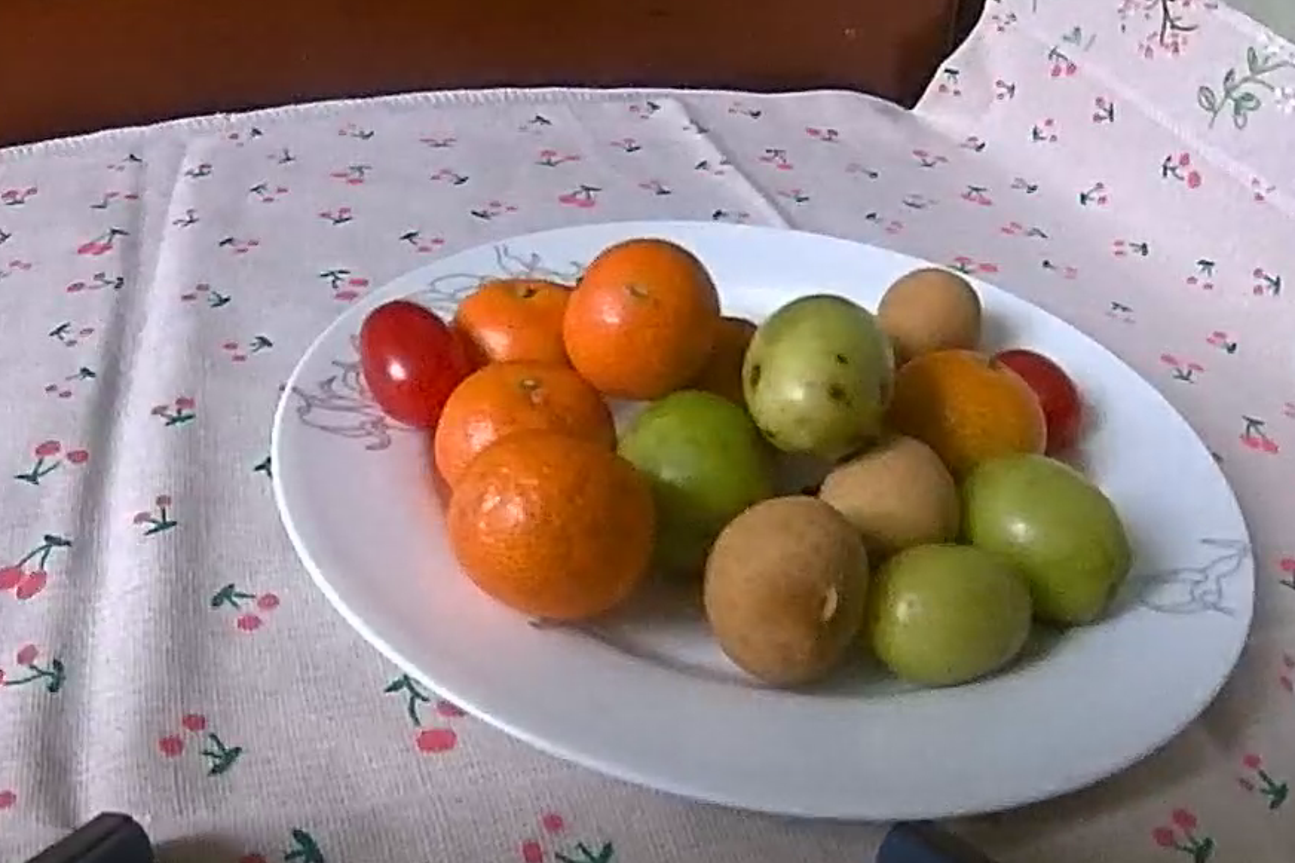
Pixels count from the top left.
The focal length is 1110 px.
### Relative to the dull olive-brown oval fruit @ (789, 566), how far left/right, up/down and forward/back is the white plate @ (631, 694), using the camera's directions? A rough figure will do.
left: 2 centimeters / down: 2 centimeters / forward: 0 centimeters

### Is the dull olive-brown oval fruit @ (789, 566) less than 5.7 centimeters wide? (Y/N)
Y

